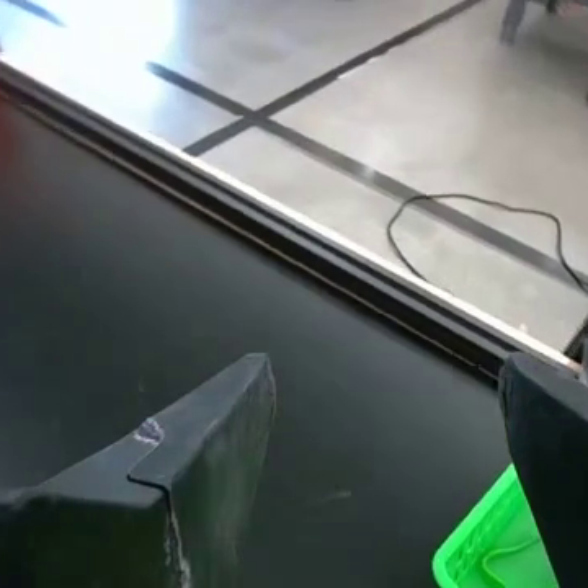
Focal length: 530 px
Exercise: find the lateral displacement from the fingertips to the green basket at x=495, y=539. I need it in millimetres. Roughly is fine.
62 right
With 200 mm more along my pointing direction, would I still be short of the green basket at x=495, y=539? (Y/N)
N
Give the vertical distance between the gripper's pointing direction and the green basket at x=495, y=539 in the hand-mounted camera view. I need it in millimetres. Roughly is fine.
149 down
